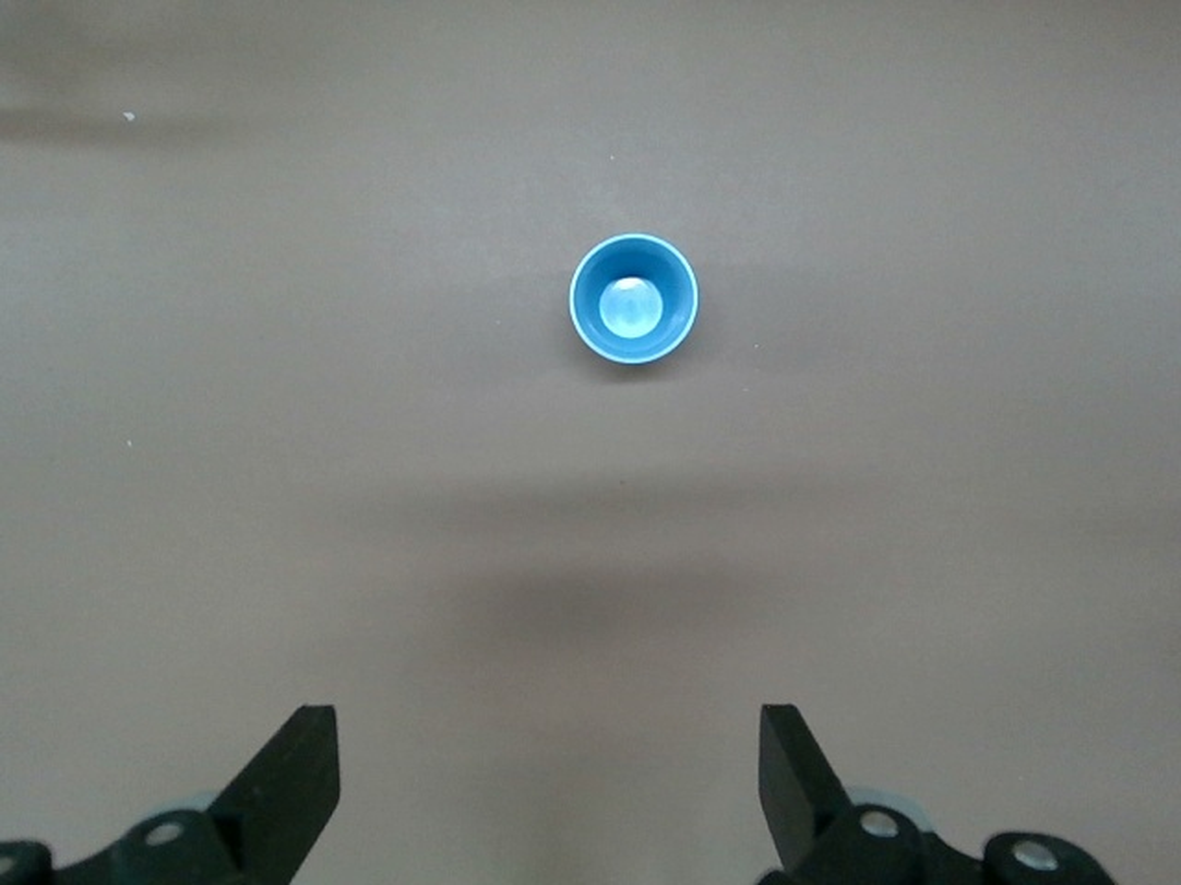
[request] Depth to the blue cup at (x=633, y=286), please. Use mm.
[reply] 534 mm.
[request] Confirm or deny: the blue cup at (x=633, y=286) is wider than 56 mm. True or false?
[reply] True.
